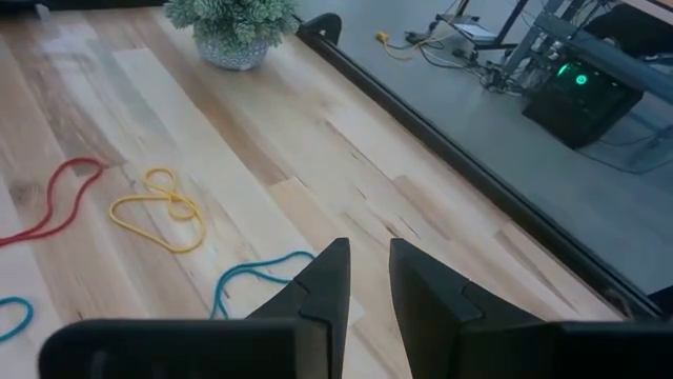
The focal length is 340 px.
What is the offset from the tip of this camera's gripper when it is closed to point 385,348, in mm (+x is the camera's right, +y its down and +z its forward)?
(26, 102, 152)

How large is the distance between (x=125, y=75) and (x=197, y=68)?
0.265 ft

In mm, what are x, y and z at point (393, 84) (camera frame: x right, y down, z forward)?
(383, -718, 2323)

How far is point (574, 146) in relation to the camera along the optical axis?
7.623ft

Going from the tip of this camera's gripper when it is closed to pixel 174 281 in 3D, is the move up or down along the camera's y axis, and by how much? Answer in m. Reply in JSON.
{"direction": "down", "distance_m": 0.049}

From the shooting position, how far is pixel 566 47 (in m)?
2.28

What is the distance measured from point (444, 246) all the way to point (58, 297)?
317mm

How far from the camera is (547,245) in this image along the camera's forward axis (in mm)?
383

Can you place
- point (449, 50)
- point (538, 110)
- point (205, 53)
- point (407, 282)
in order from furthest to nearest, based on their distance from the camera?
point (449, 50)
point (538, 110)
point (205, 53)
point (407, 282)

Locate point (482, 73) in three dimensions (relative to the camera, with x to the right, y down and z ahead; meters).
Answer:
(1.183, -0.960, 2.788)

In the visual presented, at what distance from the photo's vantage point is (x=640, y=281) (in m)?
1.66

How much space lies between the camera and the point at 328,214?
333 mm

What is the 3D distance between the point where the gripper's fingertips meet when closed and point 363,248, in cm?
21.1

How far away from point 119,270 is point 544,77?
2940 millimetres

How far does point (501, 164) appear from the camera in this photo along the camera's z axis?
2.01 metres

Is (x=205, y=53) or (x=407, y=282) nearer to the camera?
(x=407, y=282)

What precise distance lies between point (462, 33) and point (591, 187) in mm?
1730

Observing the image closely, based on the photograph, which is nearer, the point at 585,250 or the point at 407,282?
the point at 407,282

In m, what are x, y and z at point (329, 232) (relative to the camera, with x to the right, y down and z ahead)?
(-0.007, 0.038, 0.320)

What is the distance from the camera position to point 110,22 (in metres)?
0.45

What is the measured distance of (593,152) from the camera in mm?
2408

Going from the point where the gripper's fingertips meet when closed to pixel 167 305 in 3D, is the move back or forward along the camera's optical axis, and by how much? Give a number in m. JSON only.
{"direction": "forward", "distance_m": 0.132}

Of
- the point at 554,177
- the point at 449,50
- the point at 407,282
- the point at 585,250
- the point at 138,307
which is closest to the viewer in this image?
the point at 407,282

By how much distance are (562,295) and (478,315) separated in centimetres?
35.5

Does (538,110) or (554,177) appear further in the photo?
(538,110)

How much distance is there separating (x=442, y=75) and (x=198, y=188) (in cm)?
262.1

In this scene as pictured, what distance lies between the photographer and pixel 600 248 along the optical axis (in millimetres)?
1741
